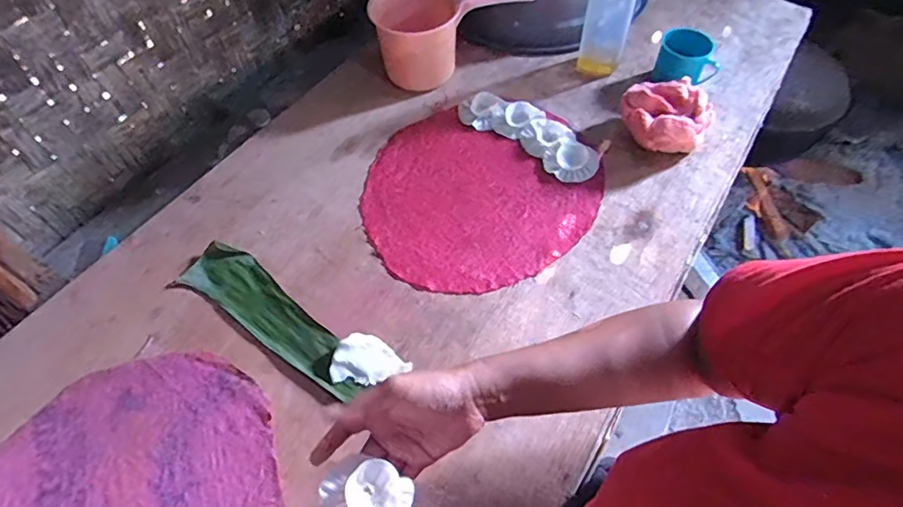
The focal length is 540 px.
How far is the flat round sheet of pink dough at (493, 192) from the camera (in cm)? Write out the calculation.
Edges: (372, 162), (575, 245)
Physical span ≈ 31.0 cm
Apparent span = √((575 − 372)² + (245 − 162)²) = 219 px
Distance from the camera = focal length × physical span ÷ apparent span = 540 × 31.0 ÷ 219 = 76.4 cm
